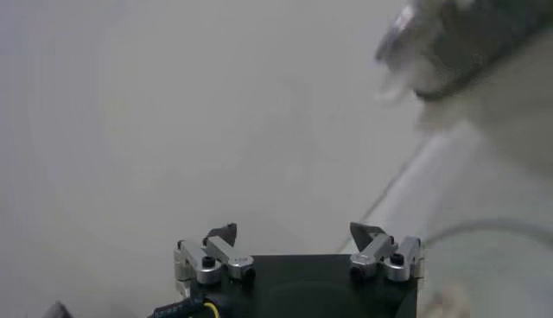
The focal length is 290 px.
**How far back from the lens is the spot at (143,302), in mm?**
717 mm, roughly.

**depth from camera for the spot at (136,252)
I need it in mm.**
About 695 mm from the camera.

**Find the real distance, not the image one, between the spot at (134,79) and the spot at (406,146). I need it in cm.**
Approximately 61.0 cm.

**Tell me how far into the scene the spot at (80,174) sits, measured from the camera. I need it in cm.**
About 65.7 cm.

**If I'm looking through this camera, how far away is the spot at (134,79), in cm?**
Maybe 61.0 cm.

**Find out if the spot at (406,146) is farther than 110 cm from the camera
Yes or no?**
No

